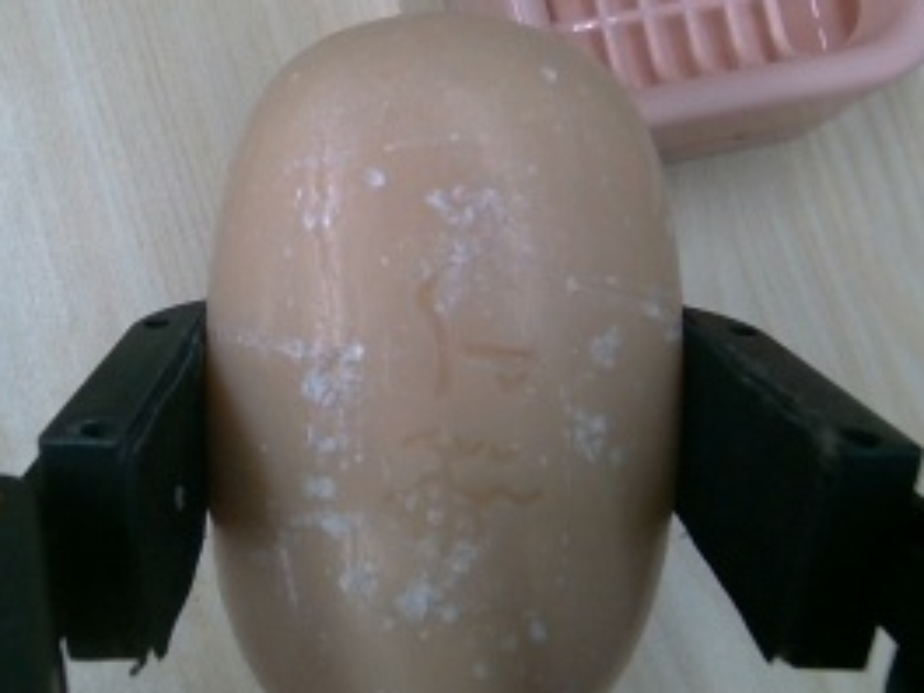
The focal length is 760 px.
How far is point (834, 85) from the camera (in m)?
0.14
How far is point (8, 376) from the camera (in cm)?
15.6
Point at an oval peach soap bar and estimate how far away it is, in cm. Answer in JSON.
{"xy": [442, 278], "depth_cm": 6.9}
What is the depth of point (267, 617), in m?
0.08
